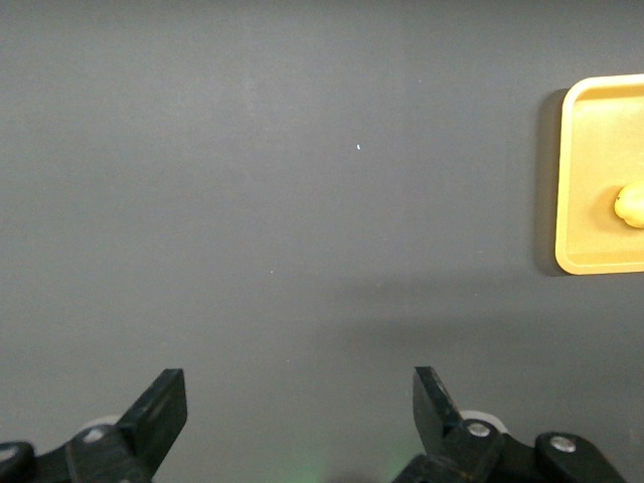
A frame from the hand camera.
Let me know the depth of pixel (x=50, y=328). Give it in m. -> 0.607 metres.
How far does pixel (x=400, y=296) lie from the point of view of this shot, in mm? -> 585 millimetres.
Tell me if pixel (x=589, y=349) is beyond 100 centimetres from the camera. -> No.
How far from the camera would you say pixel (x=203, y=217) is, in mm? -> 571 millimetres.
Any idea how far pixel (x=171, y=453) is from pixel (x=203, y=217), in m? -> 0.400 metres.
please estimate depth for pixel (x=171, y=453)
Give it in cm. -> 64.3 centimetres.
